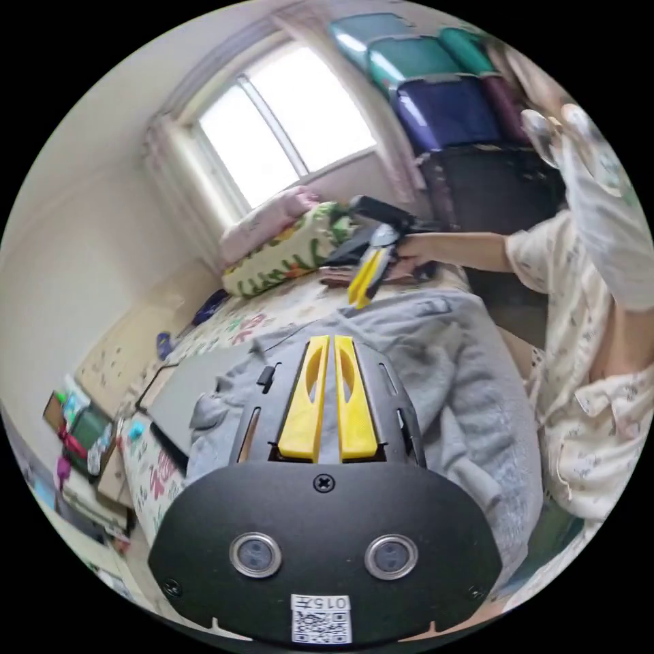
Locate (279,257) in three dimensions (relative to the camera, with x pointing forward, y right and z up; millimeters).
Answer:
(1676, -462, 706)

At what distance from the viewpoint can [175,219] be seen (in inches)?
97.09

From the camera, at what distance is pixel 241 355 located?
3.490 ft

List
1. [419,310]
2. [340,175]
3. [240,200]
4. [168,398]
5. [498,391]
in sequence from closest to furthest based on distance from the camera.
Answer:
[498,391] → [419,310] → [168,398] → [340,175] → [240,200]

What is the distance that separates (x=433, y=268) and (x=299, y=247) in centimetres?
113.4

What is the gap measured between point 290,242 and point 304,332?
1.08 meters

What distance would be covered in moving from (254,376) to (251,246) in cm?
165.2

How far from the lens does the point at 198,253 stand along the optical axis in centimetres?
290.4

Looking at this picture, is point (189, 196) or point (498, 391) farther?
point (189, 196)

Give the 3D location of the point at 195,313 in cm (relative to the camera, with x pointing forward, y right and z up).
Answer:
(300.6, -243.9, 37.7)

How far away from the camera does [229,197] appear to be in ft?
8.16

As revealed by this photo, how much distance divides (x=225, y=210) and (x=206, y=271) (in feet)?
4.56

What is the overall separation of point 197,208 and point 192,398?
2977mm

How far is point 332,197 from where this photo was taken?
196.6cm

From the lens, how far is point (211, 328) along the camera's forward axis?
6.624 feet

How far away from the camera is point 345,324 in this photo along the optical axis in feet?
2.50

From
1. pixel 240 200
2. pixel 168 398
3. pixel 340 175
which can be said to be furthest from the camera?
pixel 240 200

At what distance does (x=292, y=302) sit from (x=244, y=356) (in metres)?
0.53

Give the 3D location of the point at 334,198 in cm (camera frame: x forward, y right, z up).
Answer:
(197.1, 6.7, 161.8)

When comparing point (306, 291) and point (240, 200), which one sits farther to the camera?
point (240, 200)

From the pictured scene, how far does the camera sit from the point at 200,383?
106.6cm

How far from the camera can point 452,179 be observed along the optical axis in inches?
33.60

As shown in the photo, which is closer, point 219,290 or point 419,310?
point 419,310
